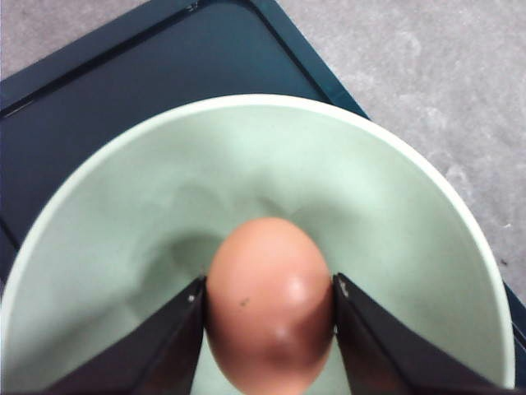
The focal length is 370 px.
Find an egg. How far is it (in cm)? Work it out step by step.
Pixel: (269, 287)
Edge pixels: (207, 306), (333, 306)
Size in pixels = 333 - 207 = 126 px
True size ≈ 3.8 cm
Depth = focal length × true size / size in pixels = 370 × 3.8 / 126 = 11.2 cm
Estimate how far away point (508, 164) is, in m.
0.186
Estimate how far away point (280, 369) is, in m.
0.104
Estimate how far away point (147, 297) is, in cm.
14.0
